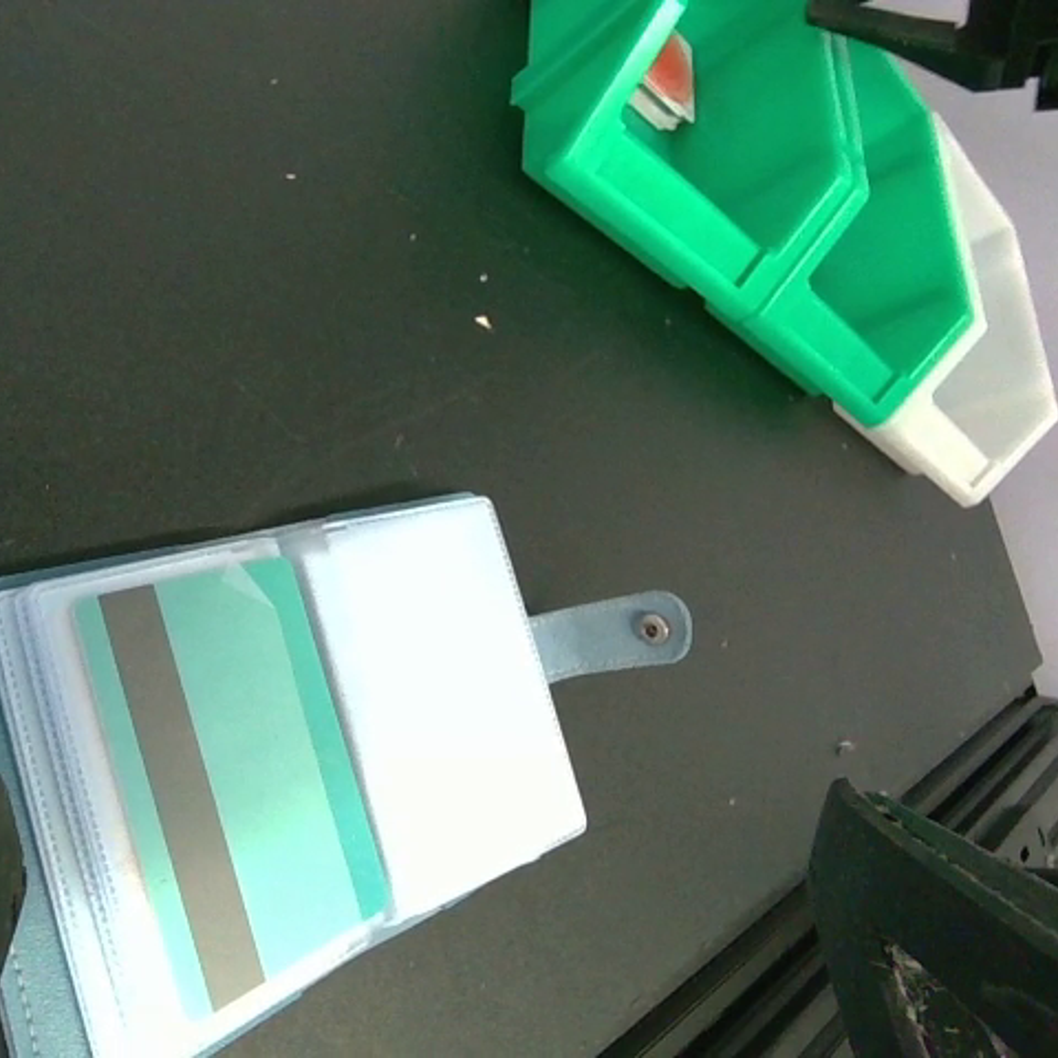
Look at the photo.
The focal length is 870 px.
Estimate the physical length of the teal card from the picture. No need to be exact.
8 cm
